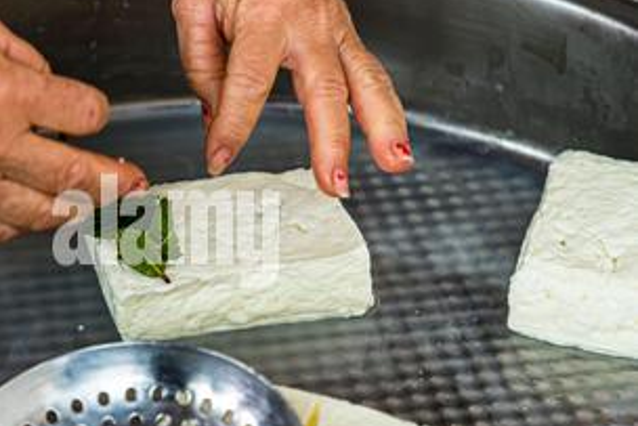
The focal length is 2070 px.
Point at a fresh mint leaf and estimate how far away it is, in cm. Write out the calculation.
Position in the image: (141, 236)
Opposite edges: (99, 208), (175, 259)
Apparent span = sqrt((175 - 99)**2 + (259 - 208)**2) = 92 px
Actual span ~ 4.1 cm
Distance from the camera = focal length * actual span / apparent span = 2070 * 4.1 / 92 = 92.2 cm
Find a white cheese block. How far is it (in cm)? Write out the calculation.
Position in the image: (248, 280)
Opposite edges: (101, 288), (362, 238)
Apparent span = sqrt((362 - 101)**2 + (288 - 238)**2) = 266 px
Actual span ~ 11.9 cm
Distance from the camera = focal length * actual span / apparent span = 2070 * 11.9 / 266 = 92.6 cm
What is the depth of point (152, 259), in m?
0.925
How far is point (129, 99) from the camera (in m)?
1.065
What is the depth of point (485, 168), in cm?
102.2
